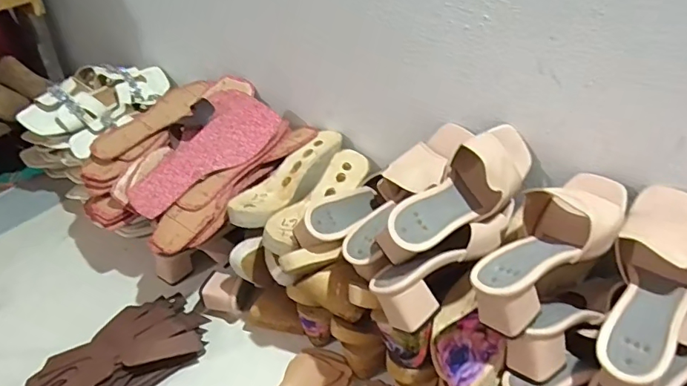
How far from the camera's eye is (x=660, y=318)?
451 mm

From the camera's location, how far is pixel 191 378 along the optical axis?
69.4 cm

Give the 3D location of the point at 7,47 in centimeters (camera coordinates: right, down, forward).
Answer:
(-78.9, -34.2, 111.8)

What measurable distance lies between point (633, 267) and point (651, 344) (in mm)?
97

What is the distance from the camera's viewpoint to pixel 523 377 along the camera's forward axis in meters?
0.489

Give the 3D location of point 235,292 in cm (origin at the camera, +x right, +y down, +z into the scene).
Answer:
(-17.2, 15.8, 76.0)

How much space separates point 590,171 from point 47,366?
29.26 inches

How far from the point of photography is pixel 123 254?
0.877 m

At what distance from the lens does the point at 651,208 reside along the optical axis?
0.532 metres

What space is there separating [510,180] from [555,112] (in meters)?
0.100

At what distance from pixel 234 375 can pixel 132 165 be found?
35.8 cm

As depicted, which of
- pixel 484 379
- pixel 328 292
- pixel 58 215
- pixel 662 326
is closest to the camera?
pixel 662 326

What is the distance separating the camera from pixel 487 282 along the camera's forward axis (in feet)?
1.510

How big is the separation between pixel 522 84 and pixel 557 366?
12.59 inches

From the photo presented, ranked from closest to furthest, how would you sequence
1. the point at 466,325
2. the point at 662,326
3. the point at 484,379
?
the point at 662,326 → the point at 484,379 → the point at 466,325

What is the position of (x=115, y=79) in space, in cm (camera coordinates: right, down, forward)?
(-43.5, -21.7, 90.8)

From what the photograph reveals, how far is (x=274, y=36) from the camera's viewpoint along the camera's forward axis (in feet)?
2.565

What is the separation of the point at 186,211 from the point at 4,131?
67.3 centimetres

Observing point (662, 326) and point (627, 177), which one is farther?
point (627, 177)

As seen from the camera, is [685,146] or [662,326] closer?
[662,326]

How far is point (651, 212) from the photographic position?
0.529m

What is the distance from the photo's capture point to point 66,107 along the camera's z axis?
2.717 ft
